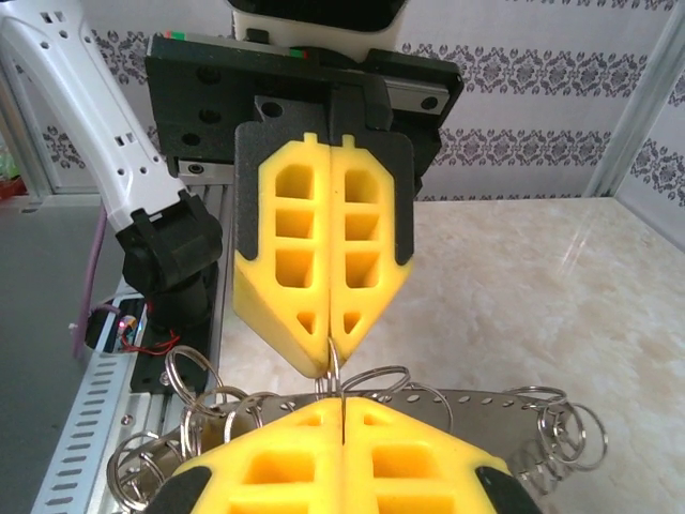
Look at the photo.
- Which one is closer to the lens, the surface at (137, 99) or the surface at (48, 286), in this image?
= surface at (48, 286)
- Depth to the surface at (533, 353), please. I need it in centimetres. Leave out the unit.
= 47.5
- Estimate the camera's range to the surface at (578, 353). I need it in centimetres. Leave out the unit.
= 47.9
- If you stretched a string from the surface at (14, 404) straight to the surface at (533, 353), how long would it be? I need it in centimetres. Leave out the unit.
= 52.6
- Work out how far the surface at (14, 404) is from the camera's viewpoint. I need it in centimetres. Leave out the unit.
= 38.2
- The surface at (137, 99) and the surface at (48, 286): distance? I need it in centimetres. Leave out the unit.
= 30.0
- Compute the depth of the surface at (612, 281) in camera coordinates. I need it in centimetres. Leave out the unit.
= 59.1
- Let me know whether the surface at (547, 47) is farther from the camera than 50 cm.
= yep
